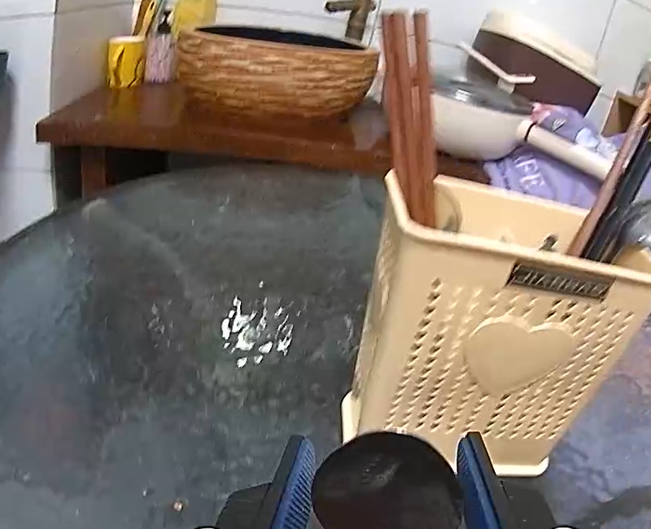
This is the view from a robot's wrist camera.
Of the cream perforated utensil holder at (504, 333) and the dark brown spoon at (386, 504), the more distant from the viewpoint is the cream perforated utensil holder.
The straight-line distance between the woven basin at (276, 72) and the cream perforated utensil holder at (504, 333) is 66 cm.
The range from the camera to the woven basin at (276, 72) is 76 cm.
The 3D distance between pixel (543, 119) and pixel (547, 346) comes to 78 cm.
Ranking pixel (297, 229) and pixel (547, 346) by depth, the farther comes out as pixel (297, 229).
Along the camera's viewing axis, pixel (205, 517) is 23 cm out.
